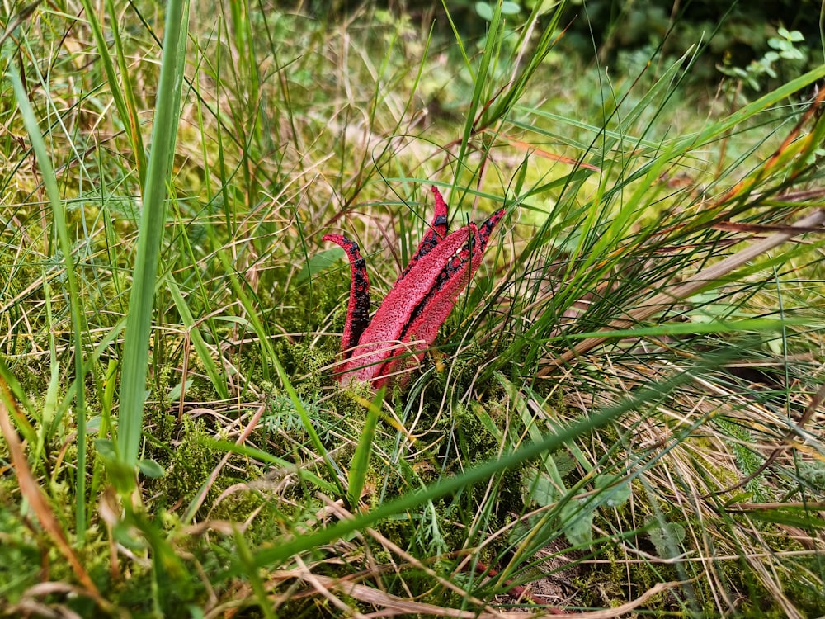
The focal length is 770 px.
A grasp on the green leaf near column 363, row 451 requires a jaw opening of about 0.004 m.
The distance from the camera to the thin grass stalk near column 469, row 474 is 0.162 m.
